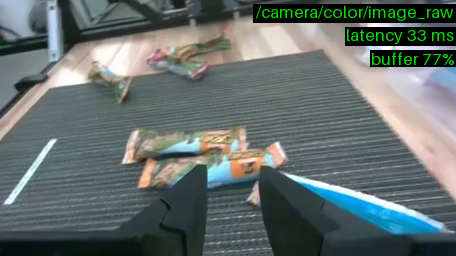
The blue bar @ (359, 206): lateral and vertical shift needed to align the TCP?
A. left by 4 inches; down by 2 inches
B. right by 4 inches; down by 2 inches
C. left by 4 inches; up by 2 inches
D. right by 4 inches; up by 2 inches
B. right by 4 inches; down by 2 inches
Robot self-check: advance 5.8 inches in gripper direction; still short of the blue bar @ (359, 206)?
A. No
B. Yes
A. No
